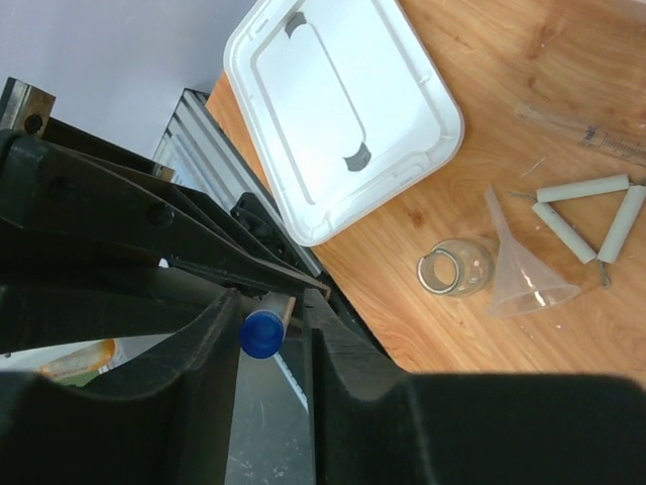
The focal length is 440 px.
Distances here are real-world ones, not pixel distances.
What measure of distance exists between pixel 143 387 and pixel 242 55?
53.9cm

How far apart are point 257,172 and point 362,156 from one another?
6.34 inches

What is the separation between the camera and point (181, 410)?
2.57 inches

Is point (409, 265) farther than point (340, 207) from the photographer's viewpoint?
No

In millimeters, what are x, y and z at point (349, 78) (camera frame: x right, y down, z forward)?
(27, -168, 446)

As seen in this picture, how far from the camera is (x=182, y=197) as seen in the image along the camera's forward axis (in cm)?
17.7

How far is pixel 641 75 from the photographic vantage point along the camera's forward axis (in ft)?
1.00

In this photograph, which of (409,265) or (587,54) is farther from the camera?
(409,265)

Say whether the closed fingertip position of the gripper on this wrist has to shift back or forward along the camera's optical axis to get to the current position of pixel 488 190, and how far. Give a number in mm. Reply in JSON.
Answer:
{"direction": "forward", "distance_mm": 217}

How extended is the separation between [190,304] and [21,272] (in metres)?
0.05

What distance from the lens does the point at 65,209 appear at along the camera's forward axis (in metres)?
0.11

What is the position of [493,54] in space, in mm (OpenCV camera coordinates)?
(138, -154, 363)

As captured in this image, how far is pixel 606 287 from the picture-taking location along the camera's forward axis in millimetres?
322

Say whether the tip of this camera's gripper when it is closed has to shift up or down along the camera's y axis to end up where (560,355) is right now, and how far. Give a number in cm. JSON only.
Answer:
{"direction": "down", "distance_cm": 6.7}

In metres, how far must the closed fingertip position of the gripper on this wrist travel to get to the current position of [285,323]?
0.01

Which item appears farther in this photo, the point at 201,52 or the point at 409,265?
the point at 201,52

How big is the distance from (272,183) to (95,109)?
0.28 m

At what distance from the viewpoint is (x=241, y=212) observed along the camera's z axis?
55.1 cm

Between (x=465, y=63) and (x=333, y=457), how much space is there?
383mm

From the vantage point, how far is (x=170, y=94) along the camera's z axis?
624 mm

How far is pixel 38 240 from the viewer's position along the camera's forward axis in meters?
0.12

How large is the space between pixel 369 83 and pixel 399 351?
0.865 feet

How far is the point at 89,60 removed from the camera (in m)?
0.52

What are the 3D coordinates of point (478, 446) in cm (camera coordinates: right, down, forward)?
(1.1, 1.4, 3.1)

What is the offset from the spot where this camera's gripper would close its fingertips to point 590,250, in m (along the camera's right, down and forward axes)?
(0.207, -0.013, 0.173)

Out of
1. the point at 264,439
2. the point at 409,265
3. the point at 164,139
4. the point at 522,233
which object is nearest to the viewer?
the point at 522,233

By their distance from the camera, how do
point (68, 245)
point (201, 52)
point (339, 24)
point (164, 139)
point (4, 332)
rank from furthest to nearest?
point (164, 139)
point (201, 52)
point (339, 24)
point (68, 245)
point (4, 332)
